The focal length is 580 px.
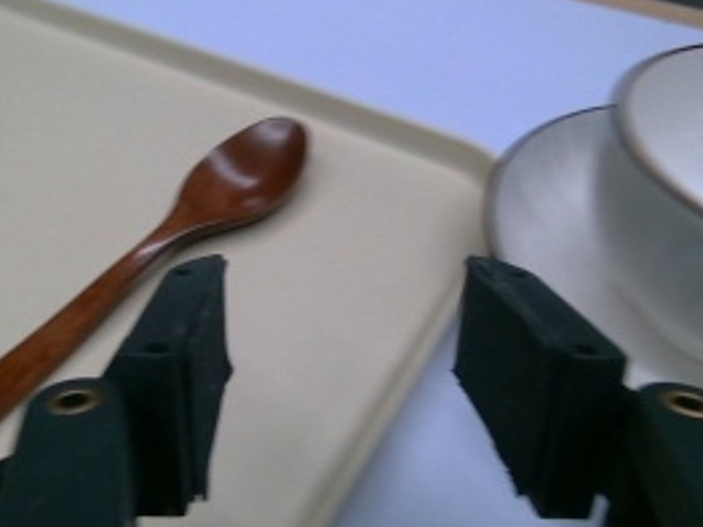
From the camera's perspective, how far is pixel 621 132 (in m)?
0.16

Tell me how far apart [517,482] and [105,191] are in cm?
20.4

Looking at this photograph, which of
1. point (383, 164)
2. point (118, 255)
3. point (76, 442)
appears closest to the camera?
point (76, 442)

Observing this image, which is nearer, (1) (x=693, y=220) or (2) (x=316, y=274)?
(1) (x=693, y=220)

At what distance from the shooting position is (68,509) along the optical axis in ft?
0.17

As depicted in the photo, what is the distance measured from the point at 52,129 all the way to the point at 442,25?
239mm

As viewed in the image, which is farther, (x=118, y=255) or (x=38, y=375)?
(x=118, y=255)

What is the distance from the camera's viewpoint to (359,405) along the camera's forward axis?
173mm

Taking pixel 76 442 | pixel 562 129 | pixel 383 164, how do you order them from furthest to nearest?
pixel 383 164 > pixel 562 129 > pixel 76 442

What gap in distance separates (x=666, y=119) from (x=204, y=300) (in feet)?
0.52

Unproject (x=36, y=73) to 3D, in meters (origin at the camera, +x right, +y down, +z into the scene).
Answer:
(-0.168, -0.101, 0.295)

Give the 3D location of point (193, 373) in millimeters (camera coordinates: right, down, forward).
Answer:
(-21, 15, 75)

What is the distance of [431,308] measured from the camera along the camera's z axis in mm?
201

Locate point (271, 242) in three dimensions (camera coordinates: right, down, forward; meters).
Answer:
(-0.031, -0.008, 0.219)

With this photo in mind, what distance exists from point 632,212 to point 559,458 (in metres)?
0.10

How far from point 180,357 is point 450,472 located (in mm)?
114

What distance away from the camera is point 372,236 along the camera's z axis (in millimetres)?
225

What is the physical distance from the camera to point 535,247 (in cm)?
21.1

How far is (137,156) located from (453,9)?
0.787ft

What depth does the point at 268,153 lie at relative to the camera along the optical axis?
0.23m

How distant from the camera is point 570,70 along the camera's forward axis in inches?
13.37

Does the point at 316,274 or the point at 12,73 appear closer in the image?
the point at 316,274

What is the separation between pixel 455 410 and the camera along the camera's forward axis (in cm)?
17.7
